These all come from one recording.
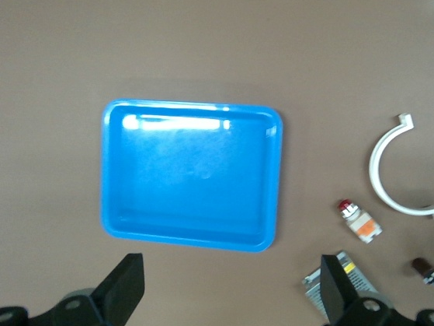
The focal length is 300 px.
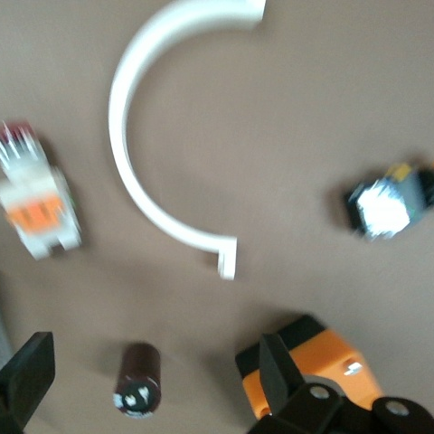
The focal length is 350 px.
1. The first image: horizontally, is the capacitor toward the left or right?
Right
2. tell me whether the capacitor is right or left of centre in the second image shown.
Left
